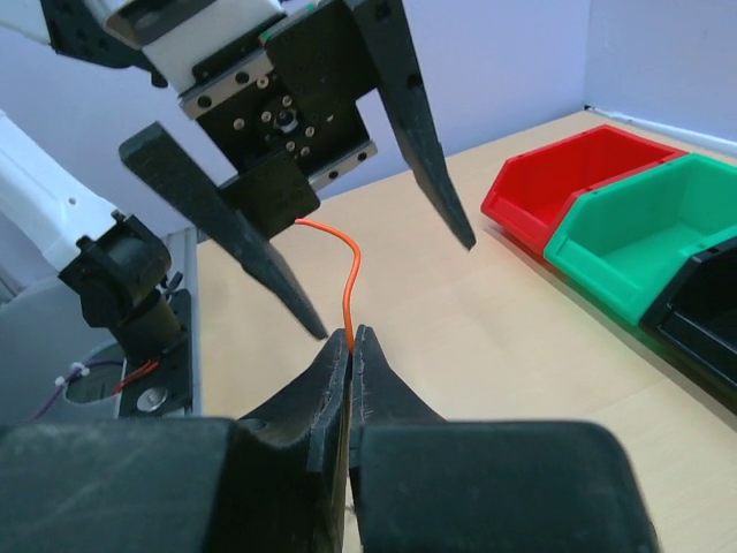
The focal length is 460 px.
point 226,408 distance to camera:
16 in.
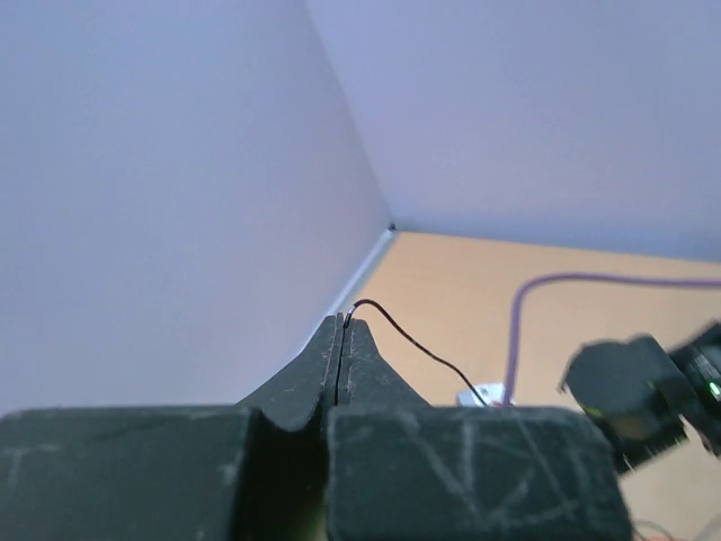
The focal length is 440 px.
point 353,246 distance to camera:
38 in.
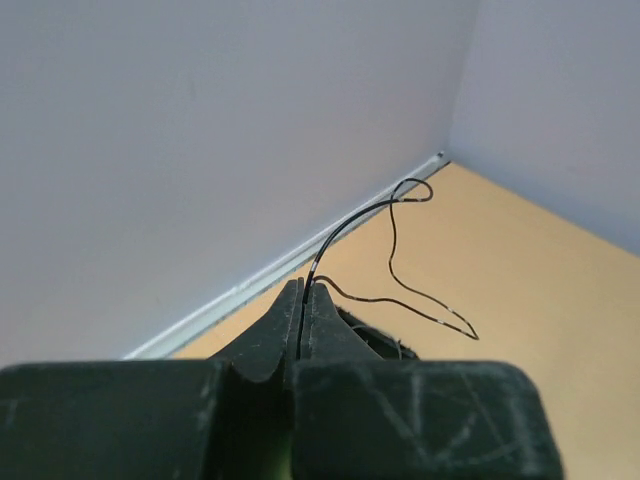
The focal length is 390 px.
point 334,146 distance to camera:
24 in.
